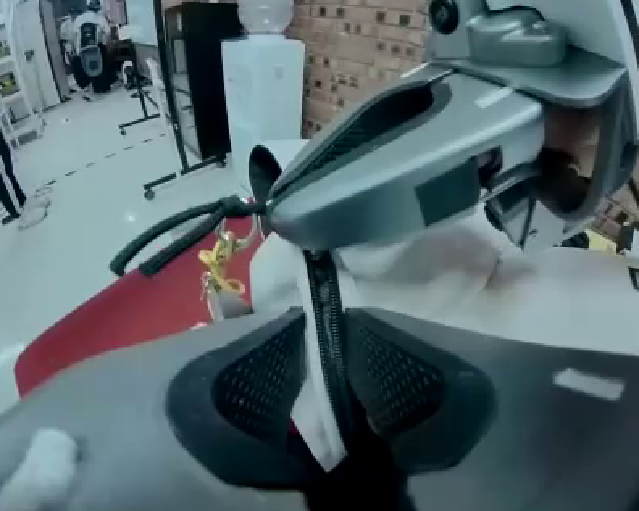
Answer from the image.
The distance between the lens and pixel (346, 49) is 32.3in.
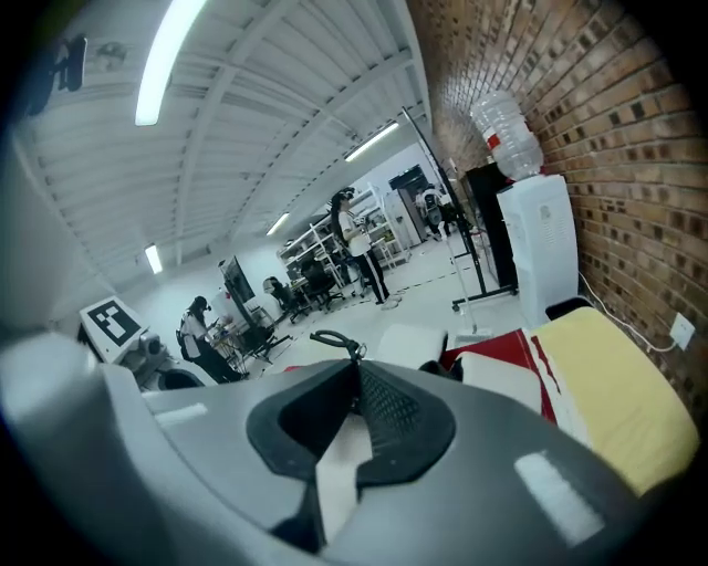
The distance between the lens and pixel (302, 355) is 80.2in.
